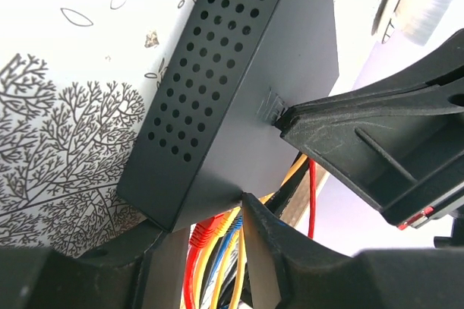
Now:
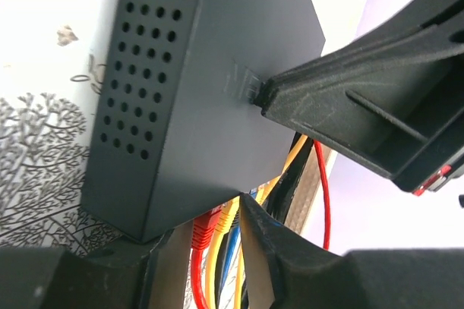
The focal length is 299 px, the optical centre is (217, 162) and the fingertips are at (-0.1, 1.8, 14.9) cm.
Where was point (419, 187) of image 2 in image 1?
[403, 222]
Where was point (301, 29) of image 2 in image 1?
[323, 65]
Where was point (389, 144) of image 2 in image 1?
[383, 180]
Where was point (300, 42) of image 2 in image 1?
[320, 76]
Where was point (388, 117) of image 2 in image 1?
[387, 156]
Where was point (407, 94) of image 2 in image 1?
[405, 138]
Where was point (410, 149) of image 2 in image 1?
[401, 187]
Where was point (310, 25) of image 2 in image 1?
[331, 62]
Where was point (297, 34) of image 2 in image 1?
[320, 69]
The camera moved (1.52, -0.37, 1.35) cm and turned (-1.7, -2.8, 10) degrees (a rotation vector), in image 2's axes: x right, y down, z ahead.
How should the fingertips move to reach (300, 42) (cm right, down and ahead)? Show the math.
Match in image 1: (320, 76)
Lens distortion: small
Corrected for the turn = (320, 76) rotated by (1.7, 2.8, -10) degrees = (320, 46)
Shift in x = 320 - 300 = 20 px
Pixels from centre = 320 - 217 = 103 px
Depth = (focal length * move right - pixels from centre * move ahead) / shift = (299 * 1.52 - 103 * 1.35) / 20 = (454.48 - 139.05) / 20 = 315.43 / 20 = 15.8 cm
Right of the camera = (x - centre x) * depth / focal length = (300 - 217) * 15.8 / 299 = 4.4 cm
Down from the camera = (y - centre y) * depth / focal length = (42 - 162) * 15.8 / 299 = -6.3 cm
From the fingertips = (right, down, depth) - fingertips = (4.4, -6.3, 15.8) - (-0.1, 1.8, 14.9) = (4.5, -8.1, 0.9) cm
Between the fingers? no
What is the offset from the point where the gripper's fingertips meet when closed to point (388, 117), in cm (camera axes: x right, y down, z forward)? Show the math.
Match in image 1: (387, 156)
Lens distortion: small, but there's too little parallax to triangulate reliably
Depth by eye: about 13.1 cm
Right of the camera = (x - centre x) * depth / focal length = (388 - 217) * 13.1 / 299 = 7.5 cm
Down from the camera = (y - centre y) * depth / focal length = (117 - 162) * 13.1 / 299 = -2.0 cm
From the fingertips = (right, down, depth) - fingertips = (7.5, -2.0, 13.1) - (-0.1, 1.8, 14.9) = (7.6, -3.8, -1.8) cm
Between the fingers? no
